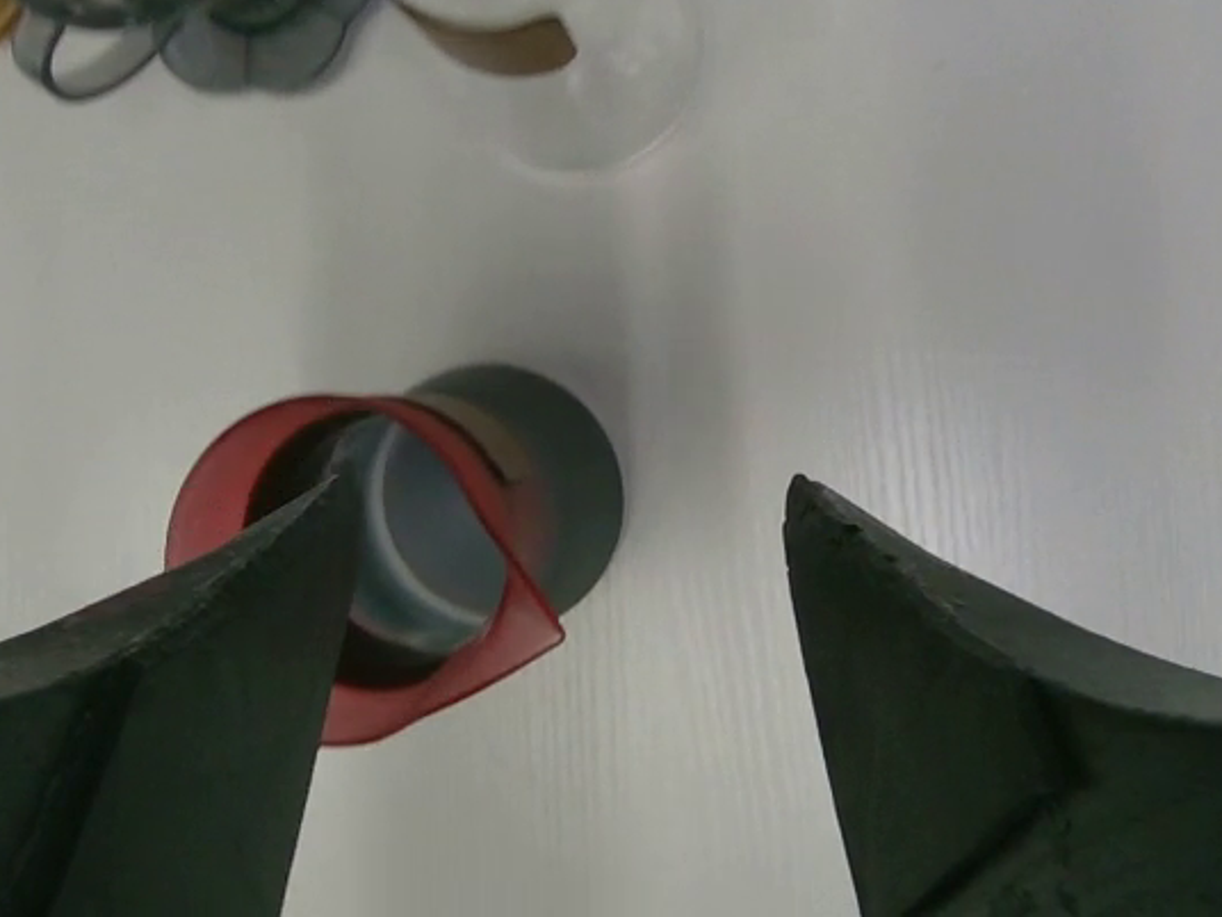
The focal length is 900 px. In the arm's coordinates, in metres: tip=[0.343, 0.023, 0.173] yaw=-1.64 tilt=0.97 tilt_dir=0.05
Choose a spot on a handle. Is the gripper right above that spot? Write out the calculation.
Handle: at (131, 51)
Where the gripper would land: (654, 477)
Error right in the picture ≈ -0.194 m
Error up in the picture ≈ 0.156 m
Picture right, in the arm's axes = (cos(yaw), sin(yaw)) = (cos(-1.64), sin(-1.64)) = (-0.069, -0.998)
Picture up, in the arm's axes = (-sin(yaw), cos(yaw)) = (0.998, -0.069)
Move = error right × picture right + error up × picture up = -0.194 × (-0.069, -0.998) + 0.156 × (0.998, -0.069) = (0.169, 0.183) m
New position = tip + move = (0.343, 0.023) + (0.169, 0.183) = (0.512, 0.206) m
Distance to move = √(0.169² + 0.183²) = 0.249 m
Lined up (within 0.02 m)? 0.249 ≥ 0.02, so no
